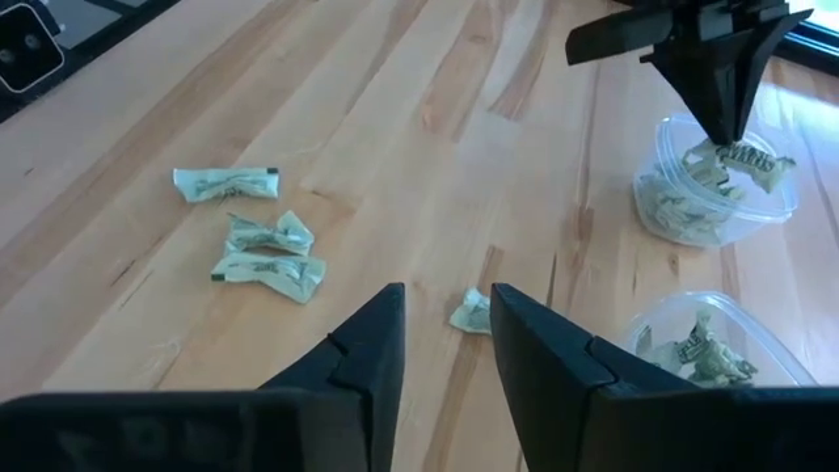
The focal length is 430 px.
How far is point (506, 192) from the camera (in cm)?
30.7
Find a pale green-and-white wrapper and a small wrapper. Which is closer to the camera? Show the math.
Pale green-and-white wrapper: at (292, 274), depth ≈ 23.4 cm
Small wrapper: at (205, 184), depth ≈ 25.8 cm
Comparison: 23.4 < 25.8
Answer: pale green-and-white wrapper
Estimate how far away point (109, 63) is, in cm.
31.4
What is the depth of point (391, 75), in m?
0.36
